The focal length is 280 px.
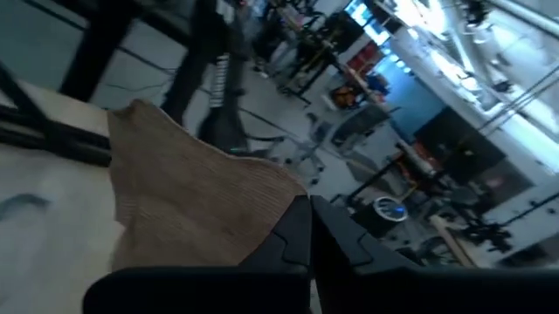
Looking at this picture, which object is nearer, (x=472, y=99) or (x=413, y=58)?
(x=472, y=99)

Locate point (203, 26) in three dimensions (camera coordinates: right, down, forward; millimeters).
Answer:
(-140, -236, 503)

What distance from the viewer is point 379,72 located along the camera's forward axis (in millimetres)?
5214

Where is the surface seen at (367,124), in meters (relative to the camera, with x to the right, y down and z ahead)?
(0.863, -0.342, 2.862)

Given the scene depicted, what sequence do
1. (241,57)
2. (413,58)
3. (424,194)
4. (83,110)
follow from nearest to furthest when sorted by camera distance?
(241,57)
(83,110)
(424,194)
(413,58)

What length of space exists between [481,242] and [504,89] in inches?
124.07

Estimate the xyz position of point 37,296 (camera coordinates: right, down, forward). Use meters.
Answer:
(-0.345, 0.196, 0.393)

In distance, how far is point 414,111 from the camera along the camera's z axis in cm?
500.1

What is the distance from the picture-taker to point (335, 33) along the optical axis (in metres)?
4.165

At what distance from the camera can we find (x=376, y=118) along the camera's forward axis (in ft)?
9.296

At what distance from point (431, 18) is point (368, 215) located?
5.191 m

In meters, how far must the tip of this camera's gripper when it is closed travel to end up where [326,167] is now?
3.630

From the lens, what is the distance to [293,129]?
379.0 cm

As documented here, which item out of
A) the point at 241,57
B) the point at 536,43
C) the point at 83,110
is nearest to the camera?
the point at 241,57

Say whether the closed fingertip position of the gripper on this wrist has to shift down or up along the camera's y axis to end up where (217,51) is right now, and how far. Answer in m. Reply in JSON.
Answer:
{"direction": "up", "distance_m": 0.205}

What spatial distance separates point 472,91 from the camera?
462.1 cm

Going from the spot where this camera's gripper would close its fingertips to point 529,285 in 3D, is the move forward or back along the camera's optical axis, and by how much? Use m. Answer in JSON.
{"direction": "back", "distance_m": 0.075}

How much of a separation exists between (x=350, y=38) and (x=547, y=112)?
293.5 centimetres

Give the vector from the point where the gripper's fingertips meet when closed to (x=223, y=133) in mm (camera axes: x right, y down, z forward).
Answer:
(-104, -58, 340)

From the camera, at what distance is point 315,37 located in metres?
4.306

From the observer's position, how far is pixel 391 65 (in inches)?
202.29

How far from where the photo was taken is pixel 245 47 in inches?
19.45

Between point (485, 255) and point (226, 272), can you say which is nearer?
point (226, 272)

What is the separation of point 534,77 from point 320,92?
3046 millimetres

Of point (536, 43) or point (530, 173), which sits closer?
point (536, 43)

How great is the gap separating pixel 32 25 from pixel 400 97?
5000 mm

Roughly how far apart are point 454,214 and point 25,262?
287.6 cm
